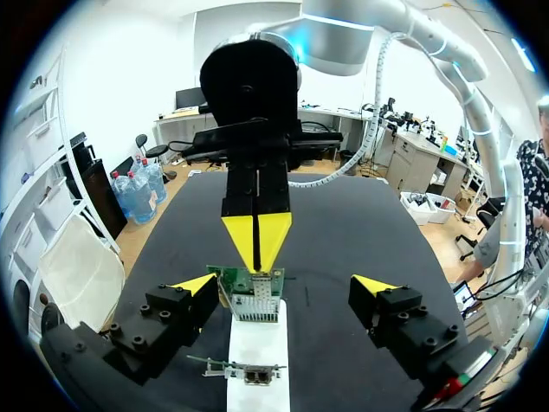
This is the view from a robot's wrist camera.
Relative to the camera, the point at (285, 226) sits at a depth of 4.5 inches.
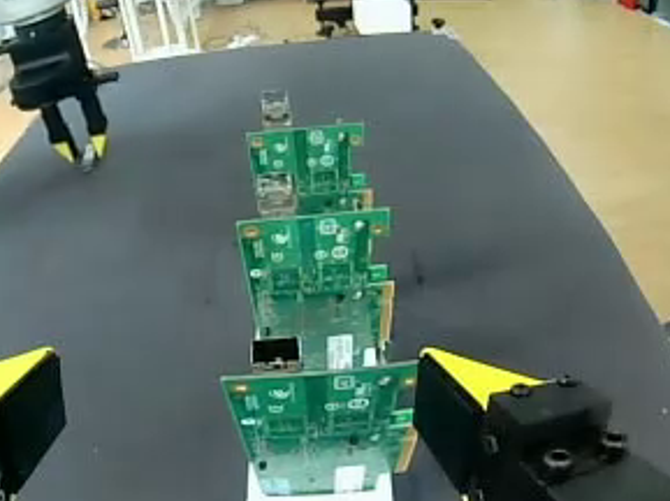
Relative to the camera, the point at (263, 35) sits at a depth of 115.2 inches.
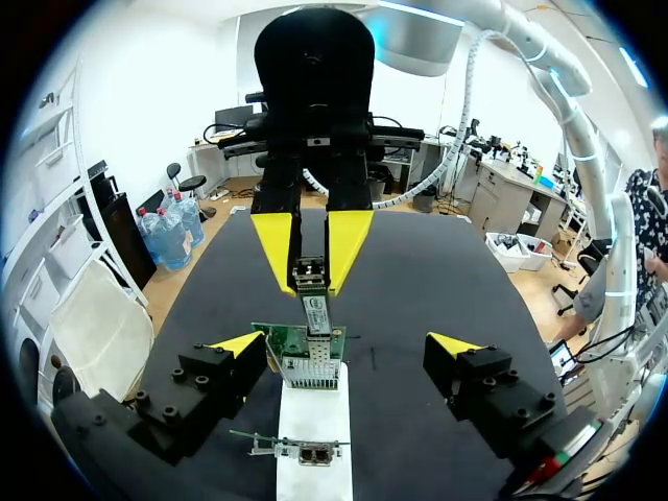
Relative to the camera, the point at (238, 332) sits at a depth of 11.2 inches.
